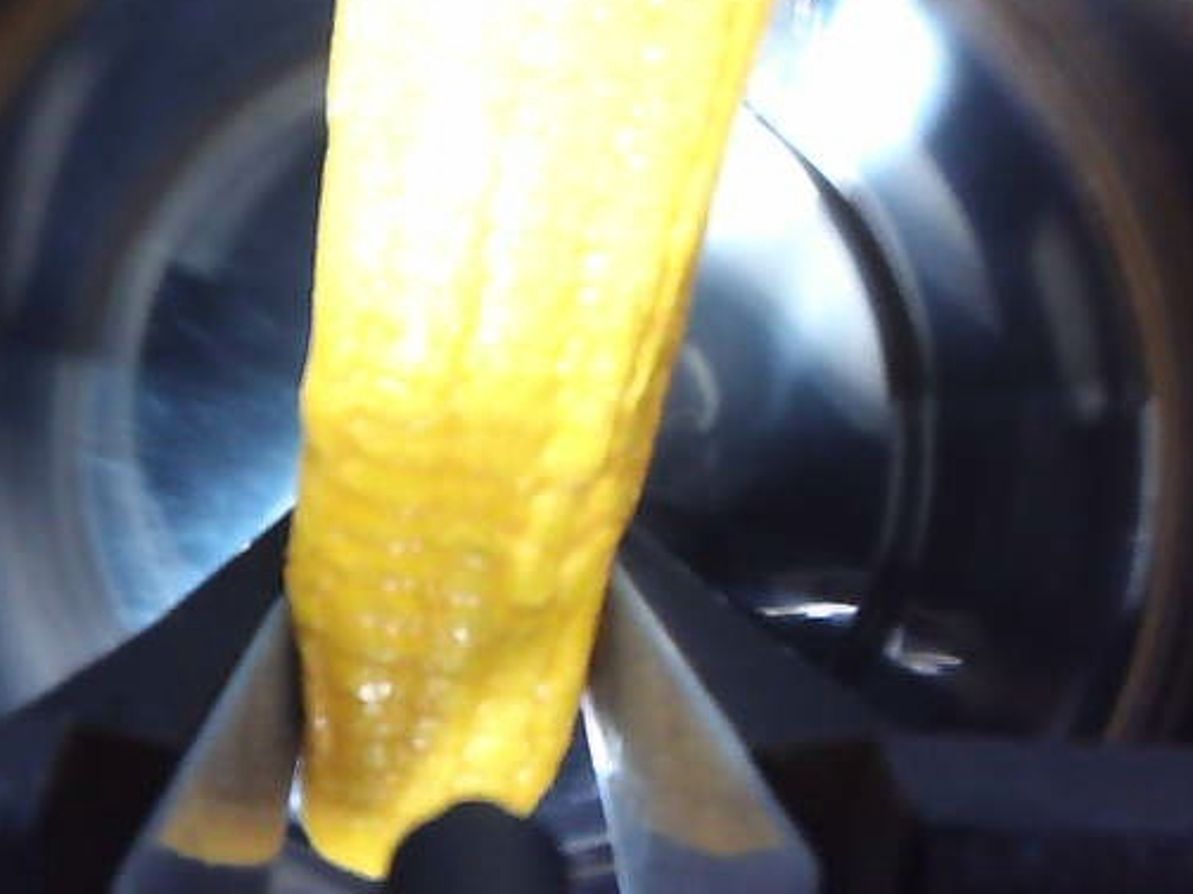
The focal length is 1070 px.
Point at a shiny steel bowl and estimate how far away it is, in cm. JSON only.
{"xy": [41, 373], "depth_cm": 18.3}
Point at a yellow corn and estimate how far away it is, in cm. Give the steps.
Pixel: (539, 257)
Endpoints: (314, 295), (681, 325)
Size in the image = sqrt((681 - 314)**2 + (325 - 295)**2) = 368 px
Real size ~ 3.7 cm
Distance = focal length * real size / size in the image = 1070 * 3.7 / 368 = 10.8 cm
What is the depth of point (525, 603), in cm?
11.2
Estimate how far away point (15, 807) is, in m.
0.077
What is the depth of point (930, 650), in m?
0.160
